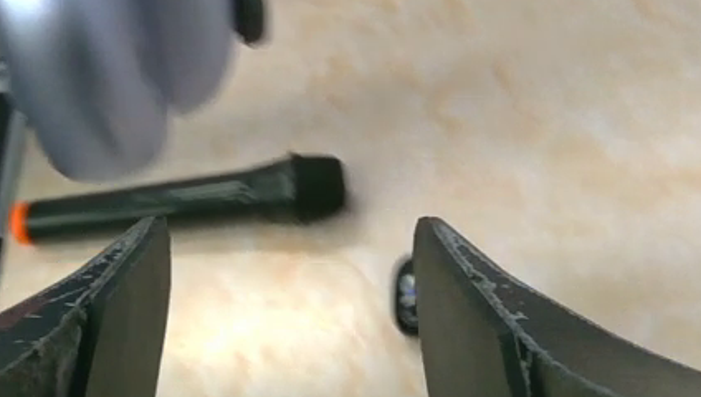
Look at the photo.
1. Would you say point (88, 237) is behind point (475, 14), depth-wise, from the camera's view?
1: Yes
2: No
2
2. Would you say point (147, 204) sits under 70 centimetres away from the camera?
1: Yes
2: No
1
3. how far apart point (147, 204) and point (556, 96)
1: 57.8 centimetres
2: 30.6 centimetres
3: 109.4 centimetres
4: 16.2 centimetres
2
